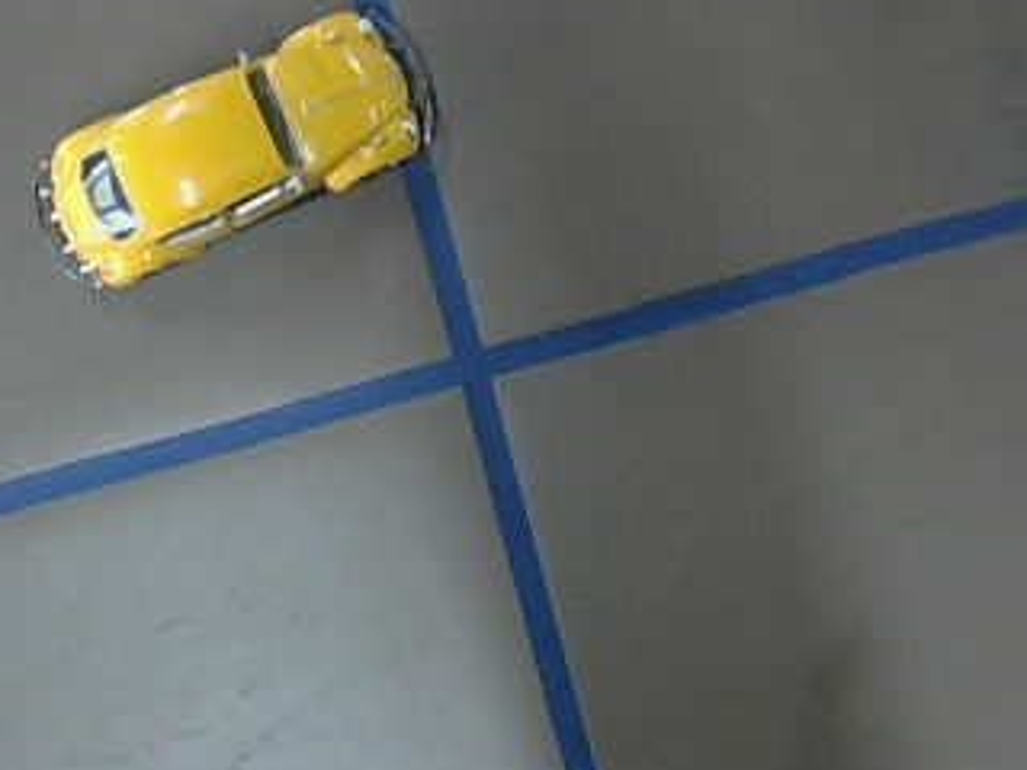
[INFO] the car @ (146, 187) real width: 4.4 cm
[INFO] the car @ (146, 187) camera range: 43.7 cm
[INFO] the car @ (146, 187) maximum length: 12.5 cm
